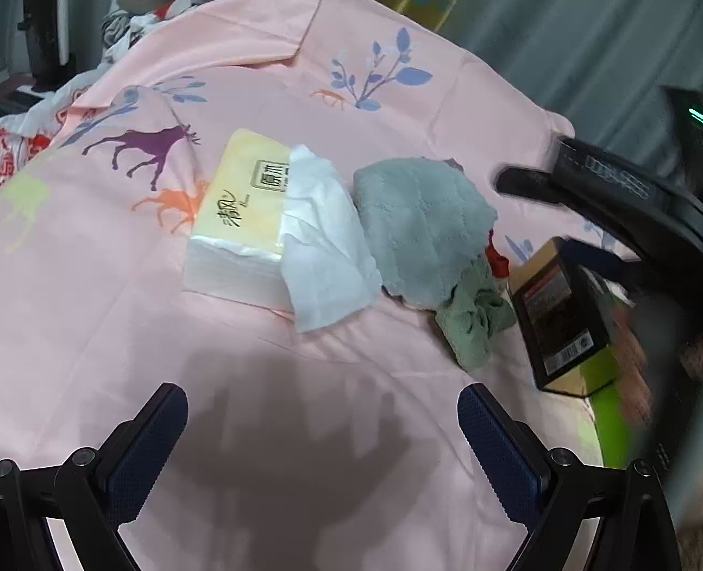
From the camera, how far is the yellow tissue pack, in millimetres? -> Approximately 167 millimeters.
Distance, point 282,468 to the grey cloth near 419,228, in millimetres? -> My estimate is 201 millimeters.
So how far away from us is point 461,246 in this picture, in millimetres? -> Roughly 255 millimeters from the viewpoint.
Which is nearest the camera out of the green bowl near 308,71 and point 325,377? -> I can't answer that: there isn't a green bowl in the photo.
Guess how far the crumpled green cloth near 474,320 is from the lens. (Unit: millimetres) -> Close to 251 millimeters.
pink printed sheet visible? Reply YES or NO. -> YES
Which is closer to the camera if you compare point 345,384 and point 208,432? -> The nearer one is point 208,432.
